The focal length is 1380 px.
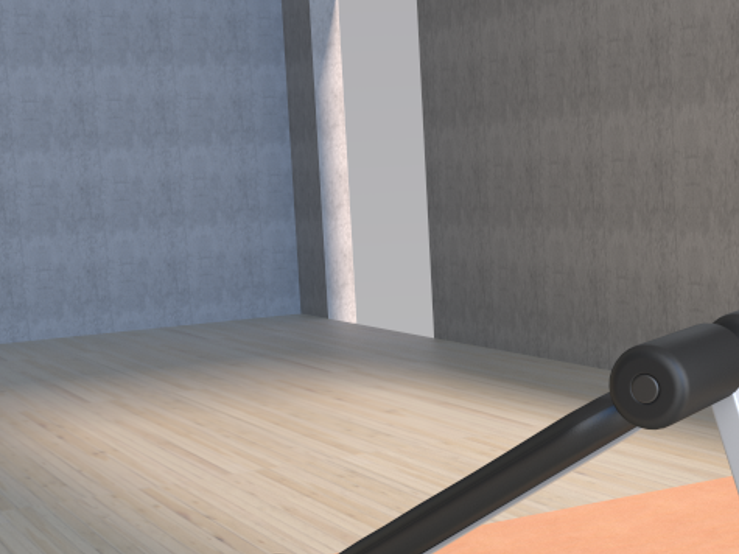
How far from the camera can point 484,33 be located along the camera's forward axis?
264 inches

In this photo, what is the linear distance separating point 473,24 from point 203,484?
3352mm

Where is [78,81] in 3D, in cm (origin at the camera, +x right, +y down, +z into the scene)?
(-173, -117, 851)

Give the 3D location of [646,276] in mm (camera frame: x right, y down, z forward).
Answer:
(1152, -4, 5673)

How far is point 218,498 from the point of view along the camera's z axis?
4020mm

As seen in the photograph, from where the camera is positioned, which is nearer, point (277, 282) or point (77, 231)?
point (77, 231)

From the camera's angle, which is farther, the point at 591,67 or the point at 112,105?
the point at 112,105

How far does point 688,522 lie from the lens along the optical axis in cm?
341

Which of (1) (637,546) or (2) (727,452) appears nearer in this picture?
(2) (727,452)

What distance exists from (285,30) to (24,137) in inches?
70.4

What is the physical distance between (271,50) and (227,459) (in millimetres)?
4891

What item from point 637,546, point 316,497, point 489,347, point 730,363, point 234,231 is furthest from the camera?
point 234,231

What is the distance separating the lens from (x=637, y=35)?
5.60 metres

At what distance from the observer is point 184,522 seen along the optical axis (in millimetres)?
3773

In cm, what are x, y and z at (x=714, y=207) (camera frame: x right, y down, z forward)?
(133, -27, 524)

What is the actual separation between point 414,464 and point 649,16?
226cm

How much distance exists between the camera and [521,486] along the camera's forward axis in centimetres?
143

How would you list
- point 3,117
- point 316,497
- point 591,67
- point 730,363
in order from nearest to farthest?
point 730,363 < point 316,497 < point 591,67 < point 3,117

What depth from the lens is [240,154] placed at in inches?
352

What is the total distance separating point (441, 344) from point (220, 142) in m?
2.47

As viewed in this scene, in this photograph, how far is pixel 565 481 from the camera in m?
3.94

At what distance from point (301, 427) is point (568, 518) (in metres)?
1.73

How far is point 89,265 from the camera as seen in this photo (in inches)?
338
